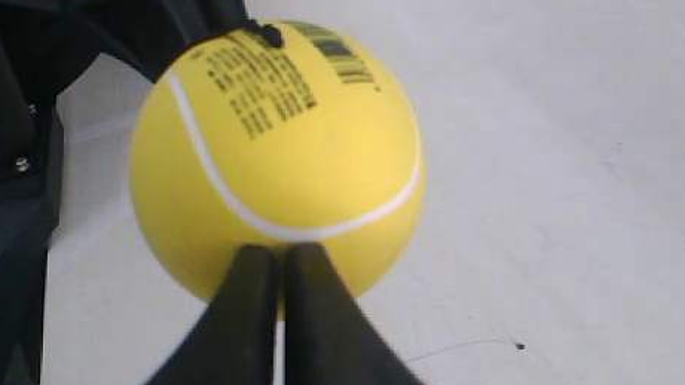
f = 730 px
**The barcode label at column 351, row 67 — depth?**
about 132mm

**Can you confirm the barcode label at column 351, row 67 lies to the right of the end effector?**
yes

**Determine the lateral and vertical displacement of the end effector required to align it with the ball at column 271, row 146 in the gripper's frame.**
2mm left; 24mm up

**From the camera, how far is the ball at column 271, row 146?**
about 117mm

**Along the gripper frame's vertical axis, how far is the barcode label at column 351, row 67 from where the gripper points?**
31mm up

